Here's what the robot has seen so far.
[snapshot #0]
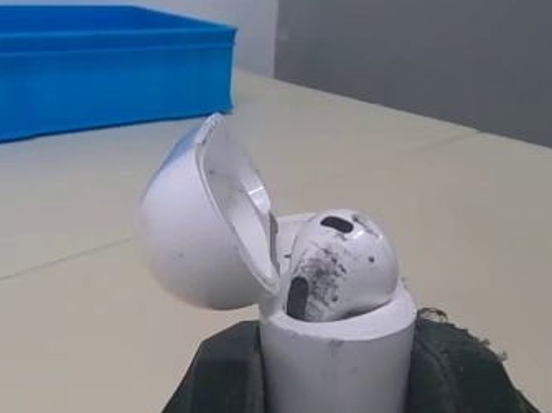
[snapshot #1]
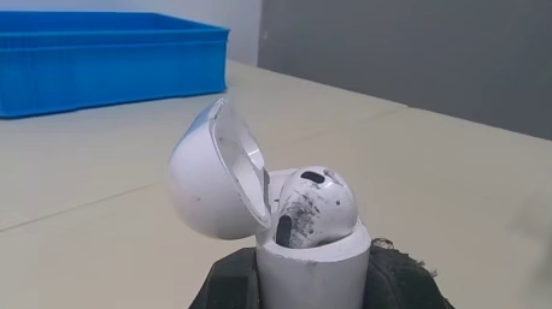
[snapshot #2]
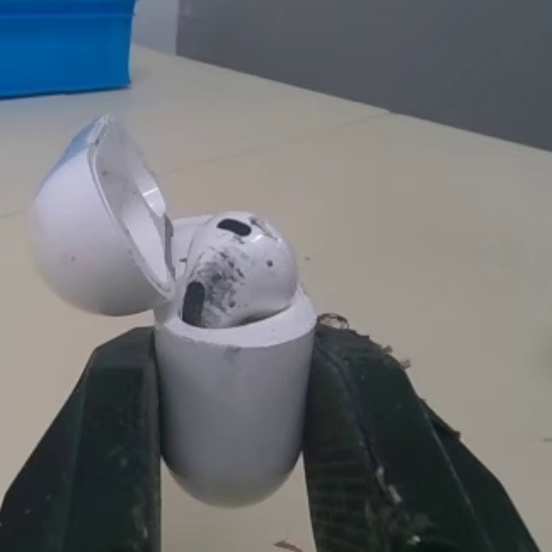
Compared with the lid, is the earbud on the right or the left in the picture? Right.
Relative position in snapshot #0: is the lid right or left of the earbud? Left.
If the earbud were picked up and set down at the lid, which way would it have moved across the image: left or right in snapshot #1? Left.
